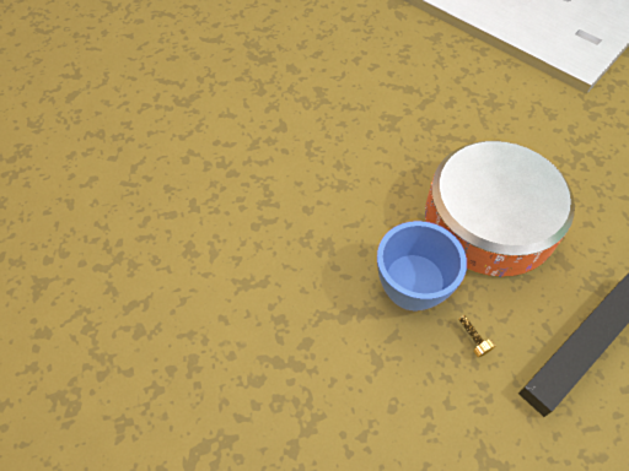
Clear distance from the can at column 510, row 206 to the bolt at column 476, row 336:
3.1 cm
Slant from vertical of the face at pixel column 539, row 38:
90 degrees
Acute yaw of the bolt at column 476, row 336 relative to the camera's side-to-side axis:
61 degrees
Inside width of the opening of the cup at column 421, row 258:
4.3 cm
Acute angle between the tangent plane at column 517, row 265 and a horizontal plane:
90 degrees
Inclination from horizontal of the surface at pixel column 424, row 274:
0 degrees
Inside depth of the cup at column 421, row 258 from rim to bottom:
2.6 cm
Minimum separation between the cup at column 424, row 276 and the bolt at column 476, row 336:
1.4 cm
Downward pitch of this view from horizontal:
58 degrees
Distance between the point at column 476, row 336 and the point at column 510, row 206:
7.9 cm
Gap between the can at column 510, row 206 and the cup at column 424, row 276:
0.4 cm
